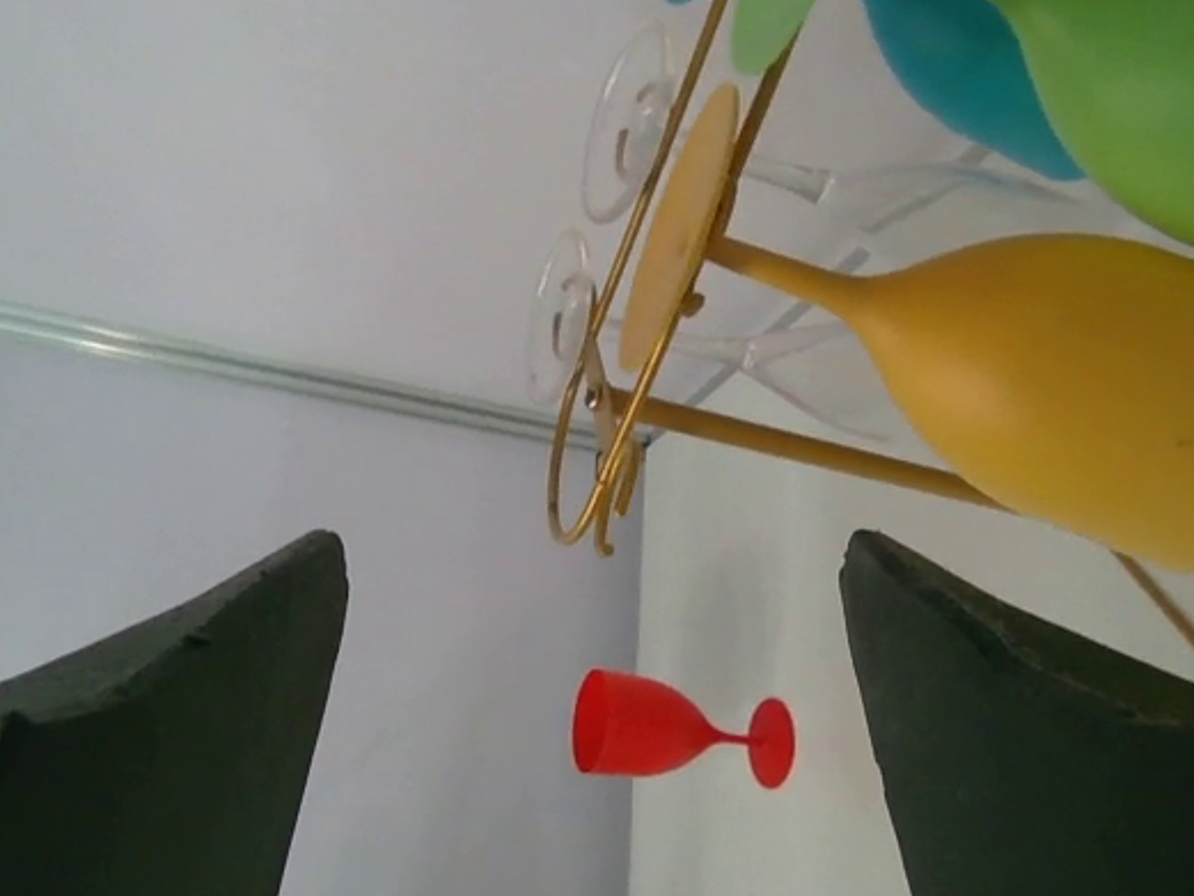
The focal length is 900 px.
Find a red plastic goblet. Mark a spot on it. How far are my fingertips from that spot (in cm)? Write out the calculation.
Where the fingertips would meet: at (591, 543), depth ≈ 14.9 cm
Red plastic goblet: at (638, 727), depth ≈ 68.4 cm
Forward = object depth - fingertip depth = 68.4 - 14.9 = 53.5 cm
Right of the fingertips ≈ 2.9 cm
Down from the fingertips ≈ 20.2 cm
Straight-line distance = sqrt(forward^2 + right^2 + down^2) = sqrt(53.5^2 + 2.9^2 + 20.2^2) = 57.3 cm
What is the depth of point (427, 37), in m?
0.612
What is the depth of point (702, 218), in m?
0.202
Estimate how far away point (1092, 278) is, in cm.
21.4
